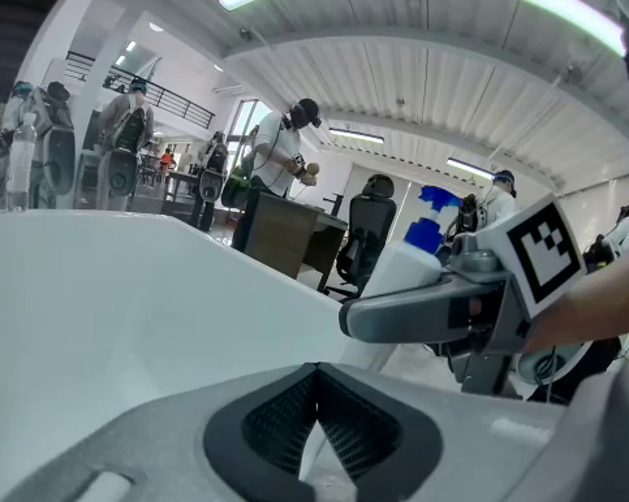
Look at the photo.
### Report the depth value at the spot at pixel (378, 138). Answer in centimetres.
338.9

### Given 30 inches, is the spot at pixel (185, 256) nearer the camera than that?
Yes

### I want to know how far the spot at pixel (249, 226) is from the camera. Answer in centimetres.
149.7

